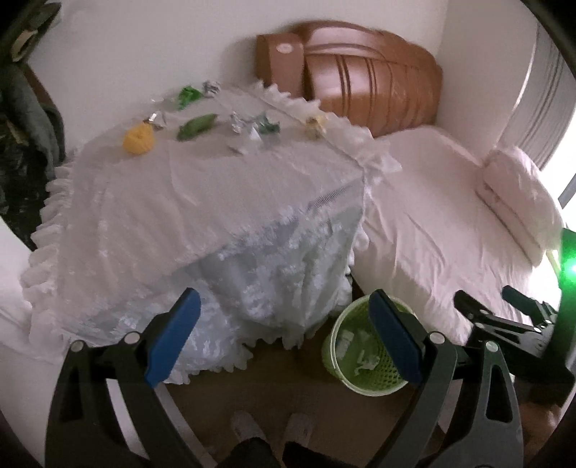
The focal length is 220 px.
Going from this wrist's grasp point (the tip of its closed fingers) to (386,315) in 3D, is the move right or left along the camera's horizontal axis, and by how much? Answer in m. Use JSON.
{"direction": "right", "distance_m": 0.049}

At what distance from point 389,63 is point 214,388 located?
170.3cm

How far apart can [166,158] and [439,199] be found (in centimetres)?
101.4

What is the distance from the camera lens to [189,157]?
0.375m

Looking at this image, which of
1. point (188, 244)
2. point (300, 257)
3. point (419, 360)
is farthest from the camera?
point (300, 257)

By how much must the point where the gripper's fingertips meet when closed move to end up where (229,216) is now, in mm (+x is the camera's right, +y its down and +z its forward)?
(-74, -60, 164)

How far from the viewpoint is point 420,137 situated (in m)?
1.092

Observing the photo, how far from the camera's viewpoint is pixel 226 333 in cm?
53.3

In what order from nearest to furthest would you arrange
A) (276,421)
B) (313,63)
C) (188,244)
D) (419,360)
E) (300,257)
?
(419,360) < (188,244) < (300,257) < (313,63) < (276,421)

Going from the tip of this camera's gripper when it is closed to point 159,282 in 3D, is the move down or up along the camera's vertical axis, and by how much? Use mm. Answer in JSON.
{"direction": "down", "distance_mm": 29}

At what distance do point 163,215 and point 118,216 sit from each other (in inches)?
3.70

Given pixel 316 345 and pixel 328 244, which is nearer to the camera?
pixel 328 244

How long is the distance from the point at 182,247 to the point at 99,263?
0.146m

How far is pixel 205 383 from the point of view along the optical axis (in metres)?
0.764

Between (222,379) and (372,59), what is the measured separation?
154.8cm

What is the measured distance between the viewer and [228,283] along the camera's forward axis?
357 mm

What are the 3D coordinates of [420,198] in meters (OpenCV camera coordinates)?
(0.566, -0.151, 0.785)

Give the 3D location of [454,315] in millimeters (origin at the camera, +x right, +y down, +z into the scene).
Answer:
(534, 254, 506)

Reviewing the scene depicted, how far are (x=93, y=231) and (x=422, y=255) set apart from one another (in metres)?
0.868

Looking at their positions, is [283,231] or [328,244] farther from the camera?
[328,244]

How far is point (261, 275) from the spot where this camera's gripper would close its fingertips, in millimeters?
278

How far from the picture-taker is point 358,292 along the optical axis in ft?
2.260

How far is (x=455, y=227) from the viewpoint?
0.715 meters

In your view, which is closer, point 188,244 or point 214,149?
point 188,244

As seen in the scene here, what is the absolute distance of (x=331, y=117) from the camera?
18.07 inches

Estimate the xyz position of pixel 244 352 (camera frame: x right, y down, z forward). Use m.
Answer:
(-0.142, 0.428, 0.714)

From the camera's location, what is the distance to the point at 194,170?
1.153ft
